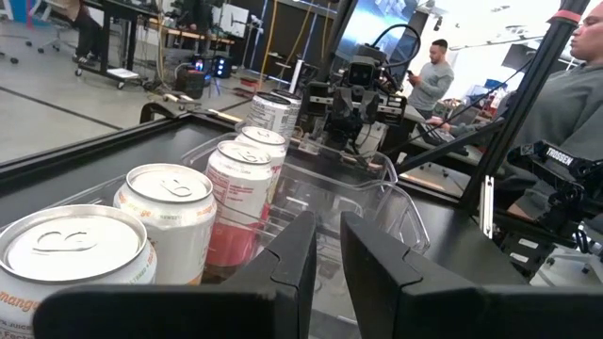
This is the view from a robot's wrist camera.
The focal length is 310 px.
Q1. Would you say the silver can @ (239, 172) is less than 50 centimeters from the gripper's fingertips?
A1. yes

